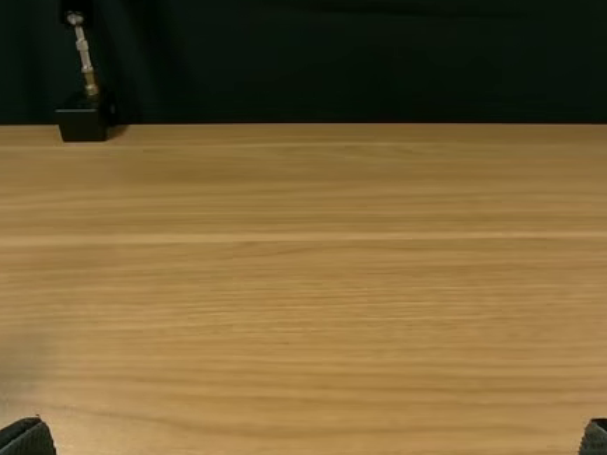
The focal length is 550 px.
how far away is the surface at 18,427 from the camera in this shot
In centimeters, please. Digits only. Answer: 8.7
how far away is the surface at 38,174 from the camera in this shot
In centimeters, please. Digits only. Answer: 51.2
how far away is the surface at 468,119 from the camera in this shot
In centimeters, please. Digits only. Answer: 72.3
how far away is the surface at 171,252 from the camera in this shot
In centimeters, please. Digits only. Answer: 40.2
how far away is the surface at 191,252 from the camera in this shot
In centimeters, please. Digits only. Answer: 40.2
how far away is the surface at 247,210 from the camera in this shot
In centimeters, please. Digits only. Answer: 45.1
